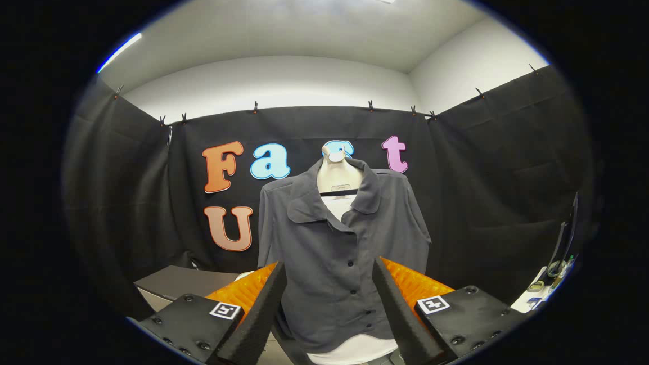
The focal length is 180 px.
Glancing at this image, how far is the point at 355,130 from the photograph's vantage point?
1.24m

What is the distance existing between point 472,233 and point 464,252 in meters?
0.17

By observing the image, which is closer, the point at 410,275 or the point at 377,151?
the point at 410,275

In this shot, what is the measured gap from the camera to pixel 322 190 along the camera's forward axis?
46.4cm

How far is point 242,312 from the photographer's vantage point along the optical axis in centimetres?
6.4

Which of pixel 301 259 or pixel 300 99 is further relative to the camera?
pixel 300 99

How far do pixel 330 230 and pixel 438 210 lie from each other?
1114 mm

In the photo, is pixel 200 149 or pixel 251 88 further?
pixel 251 88

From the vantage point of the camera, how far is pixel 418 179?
1212mm

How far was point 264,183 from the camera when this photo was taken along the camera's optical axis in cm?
109.6

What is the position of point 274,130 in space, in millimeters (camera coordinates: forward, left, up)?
(1172, 340, 403)

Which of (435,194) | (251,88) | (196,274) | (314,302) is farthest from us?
(251,88)

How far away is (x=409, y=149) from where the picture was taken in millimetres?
1267

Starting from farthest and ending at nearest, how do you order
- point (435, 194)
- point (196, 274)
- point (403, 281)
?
point (435, 194)
point (196, 274)
point (403, 281)

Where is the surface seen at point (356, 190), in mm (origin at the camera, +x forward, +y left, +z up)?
(470, -82, -25)

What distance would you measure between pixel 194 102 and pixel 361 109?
1457 mm

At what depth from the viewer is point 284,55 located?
1661 mm

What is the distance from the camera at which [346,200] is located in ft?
1.49

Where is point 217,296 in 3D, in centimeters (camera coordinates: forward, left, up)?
(7.6, 6.6, -7.9)

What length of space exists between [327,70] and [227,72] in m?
1.08

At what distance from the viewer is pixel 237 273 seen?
3.242 ft

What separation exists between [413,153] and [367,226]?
41.89 inches

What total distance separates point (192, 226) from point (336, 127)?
4.155 feet
